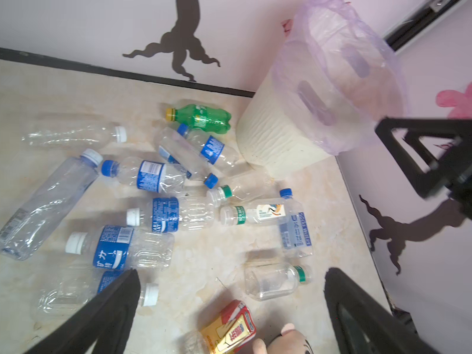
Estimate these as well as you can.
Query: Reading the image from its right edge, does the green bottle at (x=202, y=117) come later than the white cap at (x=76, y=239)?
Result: no
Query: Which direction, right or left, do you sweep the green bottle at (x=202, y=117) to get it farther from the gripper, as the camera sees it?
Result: left
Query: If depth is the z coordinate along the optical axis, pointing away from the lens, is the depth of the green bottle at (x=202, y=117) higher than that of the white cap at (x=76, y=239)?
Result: yes
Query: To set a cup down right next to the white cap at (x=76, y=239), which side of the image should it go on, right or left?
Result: left
